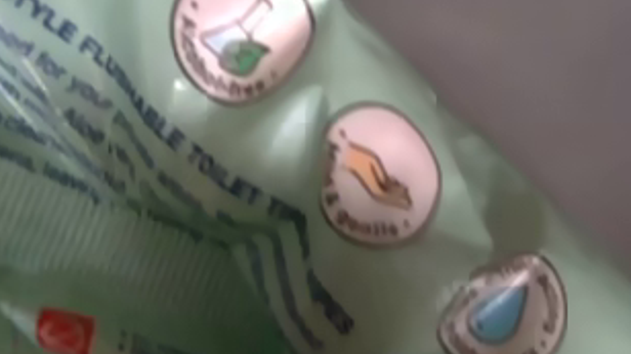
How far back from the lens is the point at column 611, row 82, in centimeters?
The camera is 10.5 cm from the point at column 611, row 82.
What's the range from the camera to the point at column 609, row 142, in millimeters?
The depth is 108 mm.
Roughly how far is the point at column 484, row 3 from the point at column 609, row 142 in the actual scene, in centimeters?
They're about 3.2 cm apart.
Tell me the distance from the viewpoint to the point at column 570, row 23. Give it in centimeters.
10.2 cm, roughly.
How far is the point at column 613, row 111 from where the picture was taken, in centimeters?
The camera is 10.6 cm from the point at column 613, row 111.
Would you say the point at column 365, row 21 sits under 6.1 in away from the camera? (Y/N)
Y.
